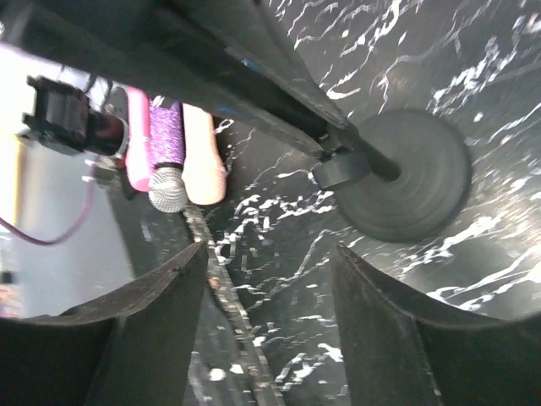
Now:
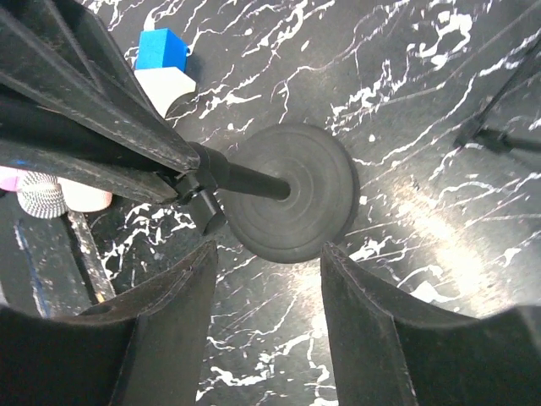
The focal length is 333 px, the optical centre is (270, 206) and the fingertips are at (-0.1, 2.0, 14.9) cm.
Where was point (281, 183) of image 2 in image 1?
[392, 164]
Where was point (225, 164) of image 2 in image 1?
[357, 134]
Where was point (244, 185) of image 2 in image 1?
[367, 158]
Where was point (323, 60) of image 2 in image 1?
[421, 48]
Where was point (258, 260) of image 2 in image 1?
[364, 241]
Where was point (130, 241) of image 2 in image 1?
[241, 230]
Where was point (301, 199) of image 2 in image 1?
[411, 180]
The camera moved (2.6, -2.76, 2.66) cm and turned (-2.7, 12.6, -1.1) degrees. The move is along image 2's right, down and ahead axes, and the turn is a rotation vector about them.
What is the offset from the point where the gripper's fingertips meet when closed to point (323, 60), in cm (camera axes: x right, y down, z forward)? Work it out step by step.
Match in image 1: (421, 48)
Lens distortion: small, but the parallax is too slight for a reliable depth
Estimated depth ≈ 27.8 cm
Right of the camera = (x - centre x) * depth / focal length = (323 - 270) * 27.8 / 333 = 4.4 cm
Down from the camera = (y - centre y) * depth / focal length = (60 - 206) * 27.8 / 333 = -12.2 cm
Offset = (right, down, depth) - fingertips = (4.4, -12.2, 27.8) - (-0.1, 2.0, 14.9) = (4.5, -14.2, 12.9) cm
Is that point where the fingertips would close? no
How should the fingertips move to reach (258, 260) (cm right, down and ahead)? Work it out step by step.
Match in image 1: (364, 241)
Lens distortion: small
Without the rotation = (364, 241) rotated by (2.7, -12.6, 1.1) degrees = (288, 225)
Disparity in y = 225 - 260 = -35 px
Pixels from centre = 225 - 206 = 19 px
Depth = (focal length * move down - pixels from centre * move ahead) / disparity = (333 * (-2.76) - 19 * 2.66) / (-35) = (-919.08 - 50.54) / (-35) = -969.62 / (-35) = 27.7 cm
Right of the camera = (x - centre x) * depth / focal length = (258 - 270) * 27.7 / 333 = -1.0 cm
Down from the camera = (y - centre y) * depth / focal length = (260 - 206) * 27.7 / 333 = 4.5 cm
Offset = (right, down, depth) - fingertips = (-1.0, 4.5, 27.7) - (-0.1, 2.0, 14.9) = (-0.9, 2.5, 12.8) cm
Is that point where the fingertips would close? no
